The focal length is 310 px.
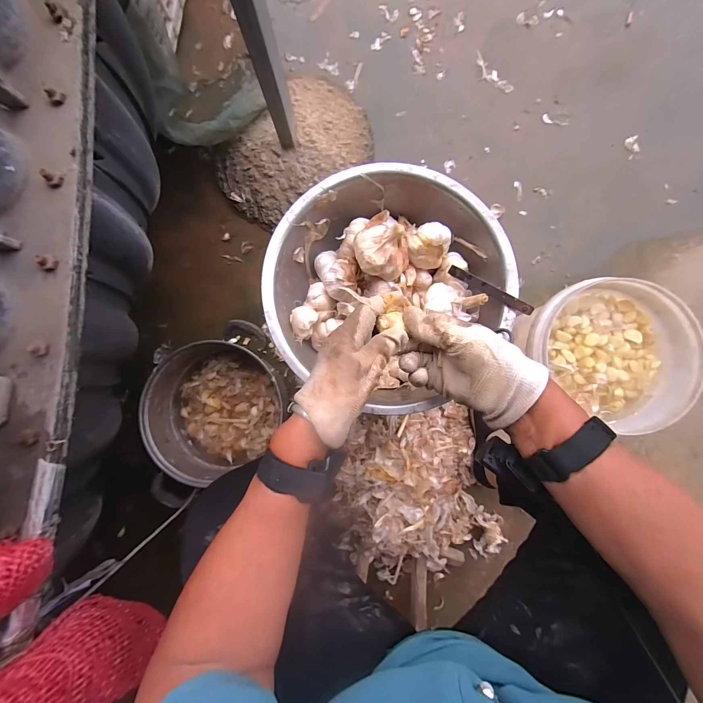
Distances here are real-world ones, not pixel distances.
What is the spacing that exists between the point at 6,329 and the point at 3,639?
0.860 feet

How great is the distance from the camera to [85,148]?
302mm

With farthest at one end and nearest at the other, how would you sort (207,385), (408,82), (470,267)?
(408,82) > (207,385) > (470,267)

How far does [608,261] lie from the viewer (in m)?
0.780

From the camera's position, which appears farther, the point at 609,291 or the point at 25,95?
the point at 609,291

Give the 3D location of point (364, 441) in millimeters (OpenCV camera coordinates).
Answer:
(27, 187, 642)

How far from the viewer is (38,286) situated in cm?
29.1

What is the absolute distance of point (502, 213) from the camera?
2.510 ft

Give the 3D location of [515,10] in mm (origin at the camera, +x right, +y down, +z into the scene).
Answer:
(414, -860, 774)

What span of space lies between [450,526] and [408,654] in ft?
1.381

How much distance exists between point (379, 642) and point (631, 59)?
4.320 feet

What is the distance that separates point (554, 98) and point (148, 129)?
933 millimetres

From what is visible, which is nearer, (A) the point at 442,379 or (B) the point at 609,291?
(A) the point at 442,379

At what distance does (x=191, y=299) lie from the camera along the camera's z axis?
77.9cm

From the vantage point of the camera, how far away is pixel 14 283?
0.948 ft

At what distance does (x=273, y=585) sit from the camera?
245 mm

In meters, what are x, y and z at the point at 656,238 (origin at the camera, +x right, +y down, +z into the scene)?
(0.772, -0.287, 0.779)

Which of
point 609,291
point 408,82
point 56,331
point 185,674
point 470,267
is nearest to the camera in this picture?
point 185,674

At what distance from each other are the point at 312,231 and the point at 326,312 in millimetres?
114

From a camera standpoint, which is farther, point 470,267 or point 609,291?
point 609,291

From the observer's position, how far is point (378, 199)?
431 millimetres

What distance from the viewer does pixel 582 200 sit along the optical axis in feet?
2.509

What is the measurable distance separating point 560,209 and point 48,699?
1.099 metres
